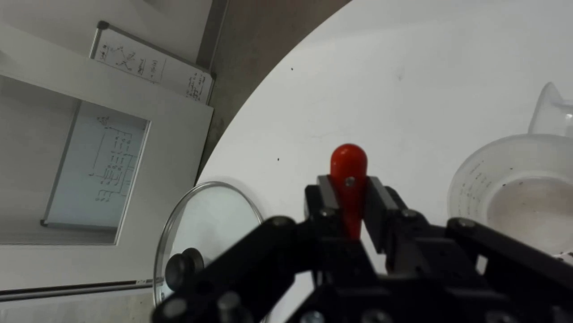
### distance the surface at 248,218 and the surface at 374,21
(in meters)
0.277

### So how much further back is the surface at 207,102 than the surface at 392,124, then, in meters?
1.449

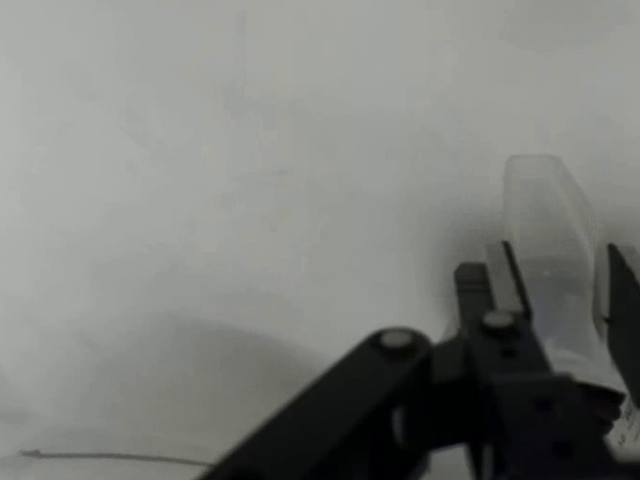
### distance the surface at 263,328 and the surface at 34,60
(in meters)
0.131

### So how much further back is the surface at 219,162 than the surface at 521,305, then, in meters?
0.134

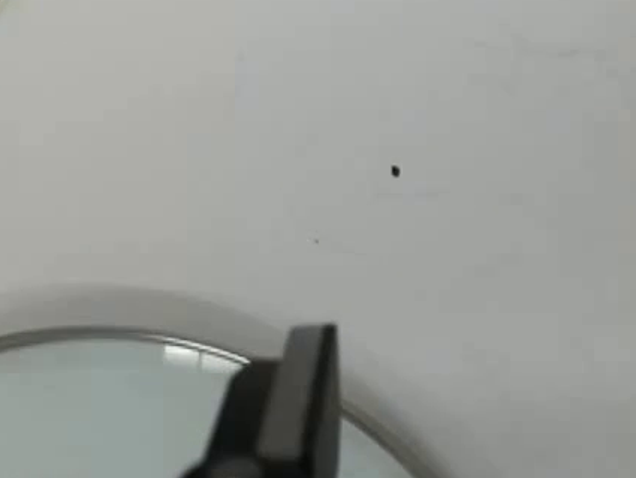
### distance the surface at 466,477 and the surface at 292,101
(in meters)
0.118

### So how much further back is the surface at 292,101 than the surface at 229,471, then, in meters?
0.179

